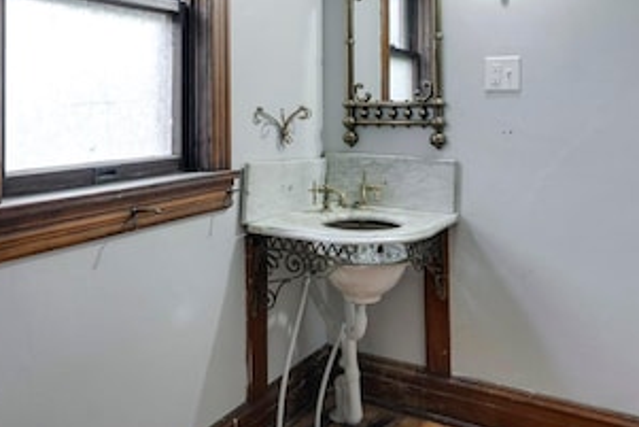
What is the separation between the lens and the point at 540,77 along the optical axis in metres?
2.02

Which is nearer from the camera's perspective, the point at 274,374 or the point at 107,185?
the point at 107,185

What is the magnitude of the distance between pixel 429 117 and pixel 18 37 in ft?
4.72

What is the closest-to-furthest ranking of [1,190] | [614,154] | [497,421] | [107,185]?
[1,190], [107,185], [614,154], [497,421]

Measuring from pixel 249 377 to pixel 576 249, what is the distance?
4.06 ft

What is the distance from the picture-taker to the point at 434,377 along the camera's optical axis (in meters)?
2.39

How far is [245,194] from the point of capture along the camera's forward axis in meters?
2.08

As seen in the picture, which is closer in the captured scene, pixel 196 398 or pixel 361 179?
pixel 196 398

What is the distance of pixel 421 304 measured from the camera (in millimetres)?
2407

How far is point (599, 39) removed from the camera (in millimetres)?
1893

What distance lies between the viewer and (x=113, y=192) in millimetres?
1565

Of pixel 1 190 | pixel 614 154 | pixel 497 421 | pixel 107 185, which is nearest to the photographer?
pixel 1 190

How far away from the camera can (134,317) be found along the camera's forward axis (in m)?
1.70

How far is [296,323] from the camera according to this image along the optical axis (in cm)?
234

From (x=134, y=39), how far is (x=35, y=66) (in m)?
0.34

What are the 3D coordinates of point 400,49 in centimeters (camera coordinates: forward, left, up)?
(228, -33, 67)

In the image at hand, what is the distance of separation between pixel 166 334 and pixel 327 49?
1.31m

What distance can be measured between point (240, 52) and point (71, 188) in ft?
2.49

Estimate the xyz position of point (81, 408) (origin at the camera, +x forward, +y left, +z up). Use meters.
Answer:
(1.59, 0.60, -0.48)

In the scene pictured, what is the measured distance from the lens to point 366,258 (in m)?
1.93

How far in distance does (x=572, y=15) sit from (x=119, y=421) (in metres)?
1.90

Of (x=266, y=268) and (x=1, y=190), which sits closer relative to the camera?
(x=1, y=190)

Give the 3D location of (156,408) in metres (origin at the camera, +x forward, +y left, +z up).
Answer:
(1.81, 0.47, -0.55)
